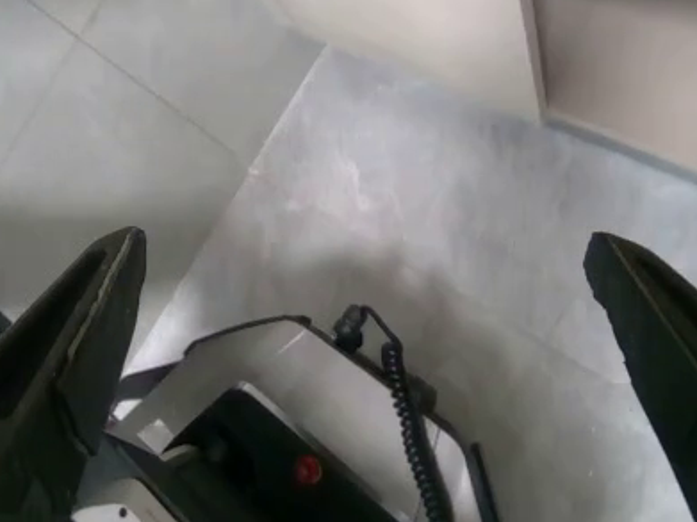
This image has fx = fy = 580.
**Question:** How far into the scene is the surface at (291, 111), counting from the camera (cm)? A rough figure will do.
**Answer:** About 103 centimetres.

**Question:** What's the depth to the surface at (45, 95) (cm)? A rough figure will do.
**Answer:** About 70 centimetres.

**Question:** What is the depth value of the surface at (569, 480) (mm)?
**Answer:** About 776 millimetres.

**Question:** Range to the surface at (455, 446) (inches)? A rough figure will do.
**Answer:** About 23 inches.

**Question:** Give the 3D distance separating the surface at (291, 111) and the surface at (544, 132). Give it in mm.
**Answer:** About 434 millimetres.

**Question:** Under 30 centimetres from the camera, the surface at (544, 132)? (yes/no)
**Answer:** No.

